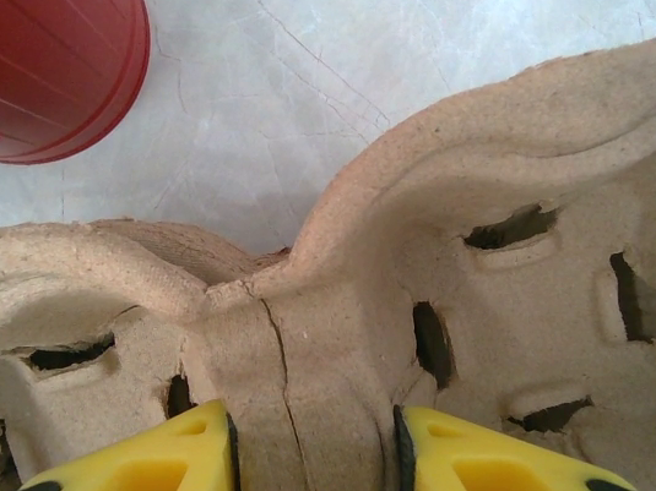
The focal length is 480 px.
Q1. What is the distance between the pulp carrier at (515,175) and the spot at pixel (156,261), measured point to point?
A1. 6.2 centimetres

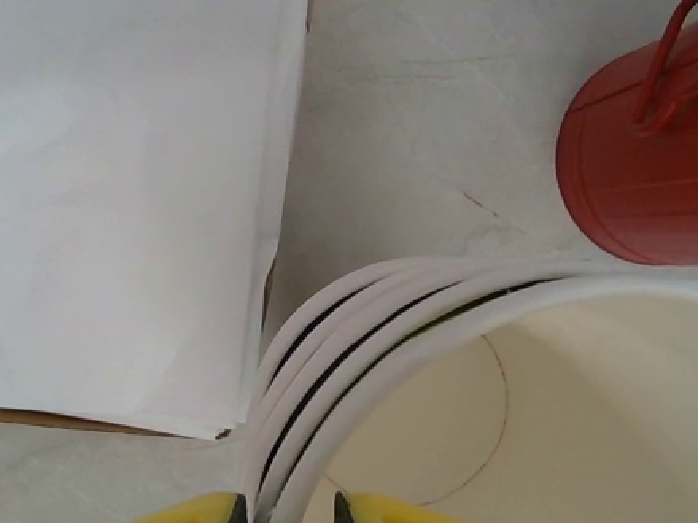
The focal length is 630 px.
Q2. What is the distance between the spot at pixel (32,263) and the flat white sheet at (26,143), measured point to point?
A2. 3.7 centimetres

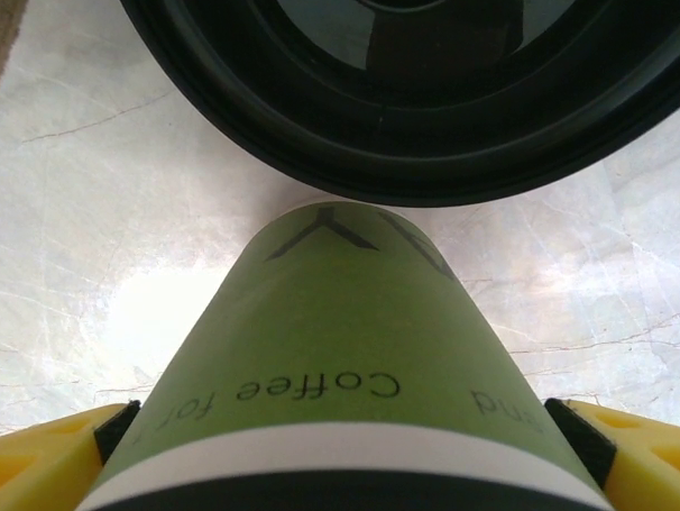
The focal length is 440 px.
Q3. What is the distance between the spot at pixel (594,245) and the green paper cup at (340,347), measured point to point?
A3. 11.2 centimetres

